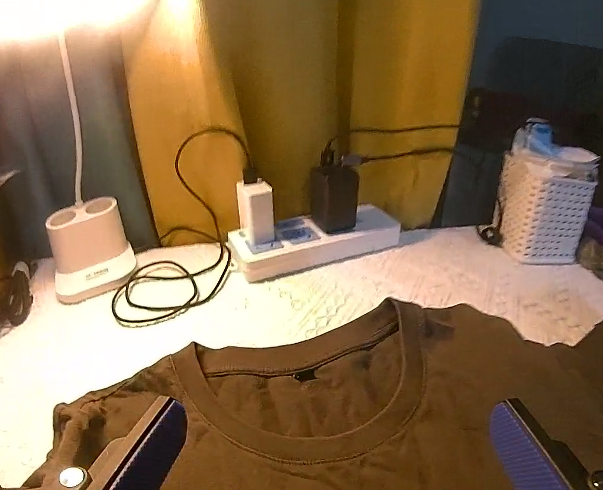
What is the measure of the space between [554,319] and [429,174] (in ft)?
0.716

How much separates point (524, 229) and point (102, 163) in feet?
1.583

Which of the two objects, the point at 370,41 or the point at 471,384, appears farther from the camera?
the point at 370,41

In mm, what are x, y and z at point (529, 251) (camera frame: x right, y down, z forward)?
(268, 0, 367)

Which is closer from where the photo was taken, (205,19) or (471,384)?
(471,384)

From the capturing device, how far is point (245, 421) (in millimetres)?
212

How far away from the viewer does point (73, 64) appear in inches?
10.81

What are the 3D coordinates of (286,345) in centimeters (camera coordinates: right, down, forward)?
(-1.2, 7.7, 26.9)

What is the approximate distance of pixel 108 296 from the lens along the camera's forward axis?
0.340m

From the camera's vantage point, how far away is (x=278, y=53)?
32.8 cm

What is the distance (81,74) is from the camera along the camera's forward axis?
0.286 m

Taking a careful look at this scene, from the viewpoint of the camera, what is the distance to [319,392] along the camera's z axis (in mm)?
232

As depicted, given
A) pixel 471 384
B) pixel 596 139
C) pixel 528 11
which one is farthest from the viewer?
pixel 596 139

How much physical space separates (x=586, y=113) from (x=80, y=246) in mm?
668

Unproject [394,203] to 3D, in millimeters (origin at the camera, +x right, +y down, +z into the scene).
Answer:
(114, -53, 439)

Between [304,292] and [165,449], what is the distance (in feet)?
0.854

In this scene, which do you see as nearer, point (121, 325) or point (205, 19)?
point (205, 19)

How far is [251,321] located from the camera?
30.8 cm

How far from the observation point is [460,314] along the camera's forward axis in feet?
0.946

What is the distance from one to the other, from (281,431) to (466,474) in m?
0.119

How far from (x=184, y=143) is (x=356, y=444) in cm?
31.7

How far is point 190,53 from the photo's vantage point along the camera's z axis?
290mm

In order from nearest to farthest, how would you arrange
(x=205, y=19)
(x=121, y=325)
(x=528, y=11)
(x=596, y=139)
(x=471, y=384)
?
(x=471, y=384) → (x=205, y=19) → (x=121, y=325) → (x=528, y=11) → (x=596, y=139)
